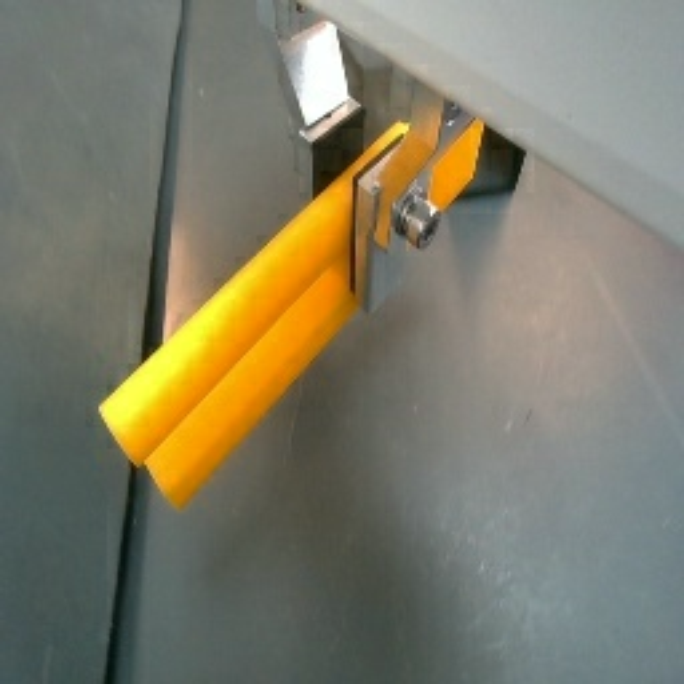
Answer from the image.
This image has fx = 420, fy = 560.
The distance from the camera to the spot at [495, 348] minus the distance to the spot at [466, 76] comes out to 14.4 cm.
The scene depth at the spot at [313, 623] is 16.1 cm.
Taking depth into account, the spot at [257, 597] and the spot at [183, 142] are 24.1 cm apart.
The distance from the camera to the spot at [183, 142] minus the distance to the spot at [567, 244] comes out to 5.5 cm.
